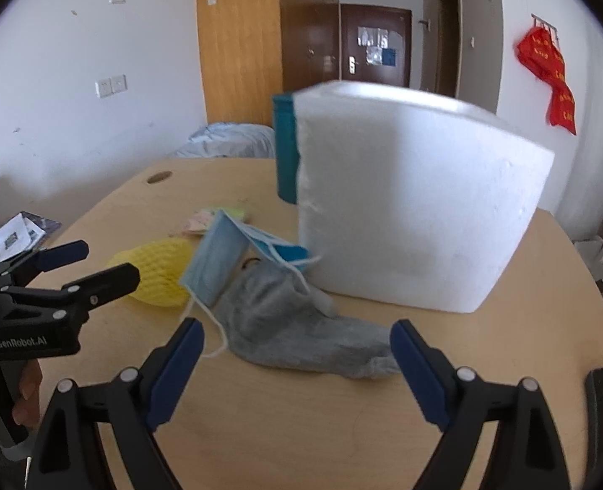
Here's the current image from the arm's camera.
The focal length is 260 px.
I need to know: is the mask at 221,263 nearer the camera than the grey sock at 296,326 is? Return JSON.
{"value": false}

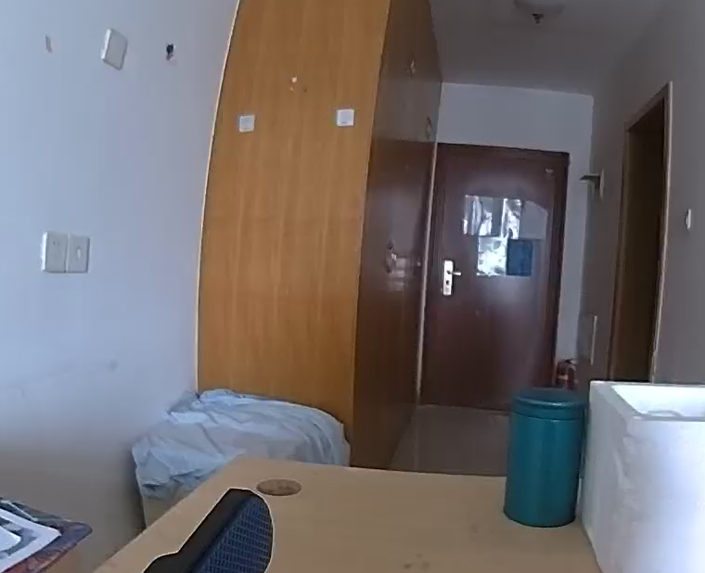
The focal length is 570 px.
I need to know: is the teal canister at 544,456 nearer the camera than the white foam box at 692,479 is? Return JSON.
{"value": false}

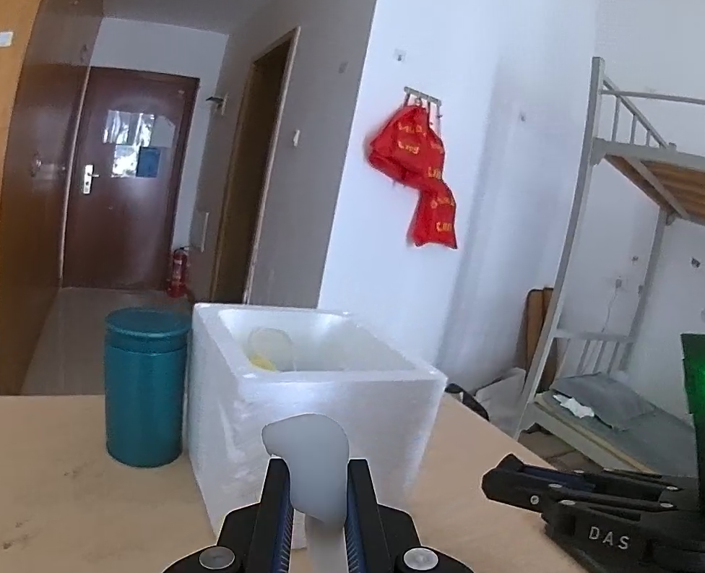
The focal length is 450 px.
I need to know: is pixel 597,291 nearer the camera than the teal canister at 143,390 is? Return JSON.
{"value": false}

